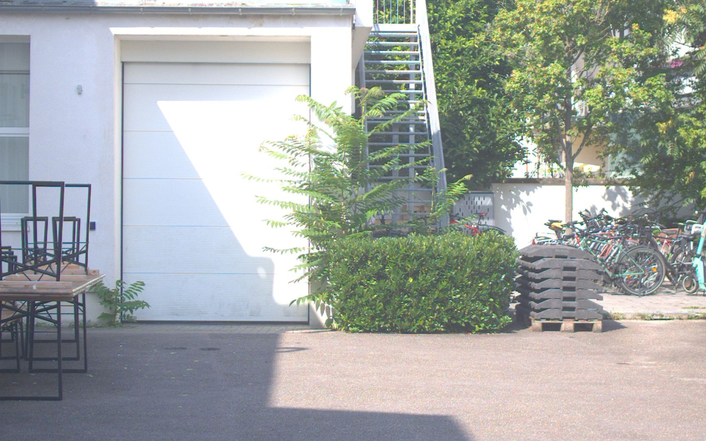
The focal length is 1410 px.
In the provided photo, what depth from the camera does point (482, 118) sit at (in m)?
28.5

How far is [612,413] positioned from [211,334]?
6.52 metres

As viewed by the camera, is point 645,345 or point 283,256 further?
point 283,256

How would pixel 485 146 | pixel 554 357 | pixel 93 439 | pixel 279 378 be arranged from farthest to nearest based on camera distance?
pixel 485 146 > pixel 554 357 > pixel 279 378 > pixel 93 439

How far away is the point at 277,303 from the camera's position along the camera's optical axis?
724 inches

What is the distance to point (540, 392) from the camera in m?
11.2

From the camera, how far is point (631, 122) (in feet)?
97.0

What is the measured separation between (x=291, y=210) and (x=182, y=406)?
28.1 ft

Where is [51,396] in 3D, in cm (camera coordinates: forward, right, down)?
(1041, -222, 129)

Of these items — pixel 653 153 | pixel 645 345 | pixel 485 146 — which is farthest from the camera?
pixel 485 146

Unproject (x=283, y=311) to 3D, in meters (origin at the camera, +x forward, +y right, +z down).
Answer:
(18.40, -0.90, 1.18)

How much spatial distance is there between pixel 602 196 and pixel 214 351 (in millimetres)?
16944

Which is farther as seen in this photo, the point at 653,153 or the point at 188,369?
the point at 653,153

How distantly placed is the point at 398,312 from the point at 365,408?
5565mm

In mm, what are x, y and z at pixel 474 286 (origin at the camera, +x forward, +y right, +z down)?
(15677, 1345, 722)

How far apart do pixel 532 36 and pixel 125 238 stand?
10980 mm

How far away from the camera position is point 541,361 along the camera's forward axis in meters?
13.6

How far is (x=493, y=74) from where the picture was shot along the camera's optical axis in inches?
1144

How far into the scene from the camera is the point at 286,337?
15.1 meters

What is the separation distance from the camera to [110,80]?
17.6 m

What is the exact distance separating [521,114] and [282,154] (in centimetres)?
1156

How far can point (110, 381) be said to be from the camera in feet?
37.0

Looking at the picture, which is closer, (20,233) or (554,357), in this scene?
(554,357)
